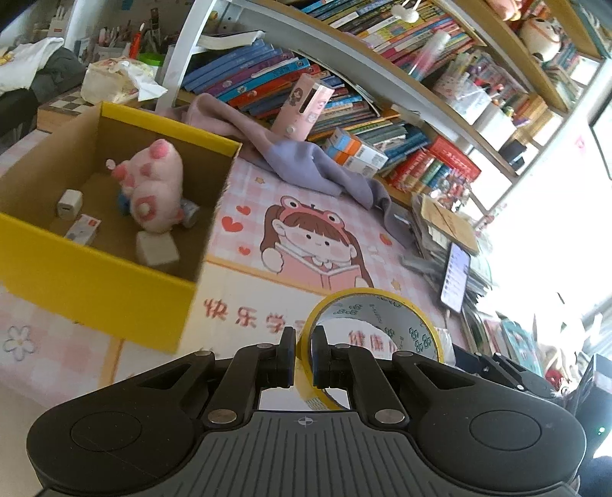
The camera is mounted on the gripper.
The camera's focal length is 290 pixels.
Input: distance from the open yellow cardboard box at pixel (95, 275) to the pink plush toy at pixel (153, 191)?
Output: 135 millimetres
Input: how far away is the pink plush toy at pixel (153, 191) from the camera in this shot
Output: 264 millimetres
Input: What's the front-to-back distance from the open yellow cardboard box at pixel (95, 275) to the surface at (118, 73), relative to the camera?
Output: 152 millimetres
Input: Out of the surface at (375, 223) and the surface at (352, 363), which one is the farther away?
Output: the surface at (375, 223)
Input: Camera-to-surface at (484, 392) range?
Output: 61 millimetres
